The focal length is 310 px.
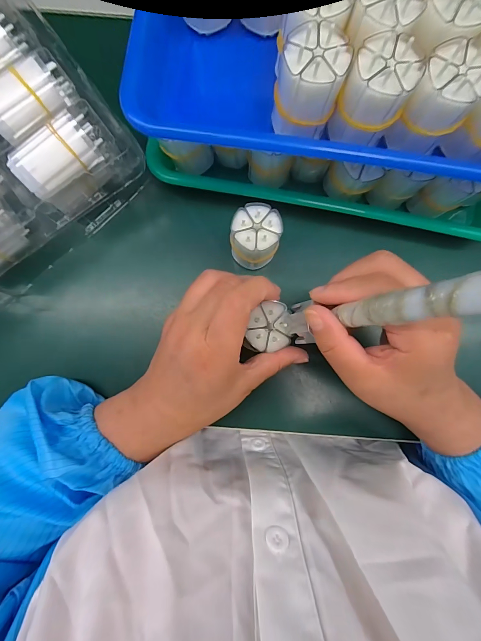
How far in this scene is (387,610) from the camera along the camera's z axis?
133mm

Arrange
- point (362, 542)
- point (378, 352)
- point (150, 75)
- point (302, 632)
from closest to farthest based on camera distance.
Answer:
1. point (302, 632)
2. point (362, 542)
3. point (378, 352)
4. point (150, 75)

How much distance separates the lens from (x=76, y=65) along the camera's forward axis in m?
0.261

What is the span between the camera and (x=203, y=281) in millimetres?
220

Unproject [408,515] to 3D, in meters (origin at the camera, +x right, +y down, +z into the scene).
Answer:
(0.090, 0.105, 0.164)

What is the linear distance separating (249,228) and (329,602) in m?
0.224

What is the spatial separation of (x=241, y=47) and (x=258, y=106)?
1.97 inches

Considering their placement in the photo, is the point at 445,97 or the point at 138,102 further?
the point at 138,102

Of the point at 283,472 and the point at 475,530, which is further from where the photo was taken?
the point at 283,472

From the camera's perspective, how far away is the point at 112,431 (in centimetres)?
22.8

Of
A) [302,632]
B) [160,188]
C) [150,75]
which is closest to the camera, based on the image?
[302,632]

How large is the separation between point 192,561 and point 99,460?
0.330ft

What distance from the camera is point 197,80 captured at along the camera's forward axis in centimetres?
22.9

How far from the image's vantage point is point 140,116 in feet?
0.692

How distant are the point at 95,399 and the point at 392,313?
0.812ft

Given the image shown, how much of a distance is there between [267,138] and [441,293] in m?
0.171

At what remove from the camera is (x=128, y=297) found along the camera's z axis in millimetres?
290

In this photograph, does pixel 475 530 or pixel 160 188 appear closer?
pixel 475 530

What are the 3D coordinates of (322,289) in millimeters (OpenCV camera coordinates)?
(54, -20, 201)

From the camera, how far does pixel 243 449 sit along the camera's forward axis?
0.264 meters

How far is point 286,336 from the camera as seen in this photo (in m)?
0.232

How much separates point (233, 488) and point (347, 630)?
3.40 inches

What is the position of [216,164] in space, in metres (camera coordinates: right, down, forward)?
(-0.023, -0.148, 0.291)
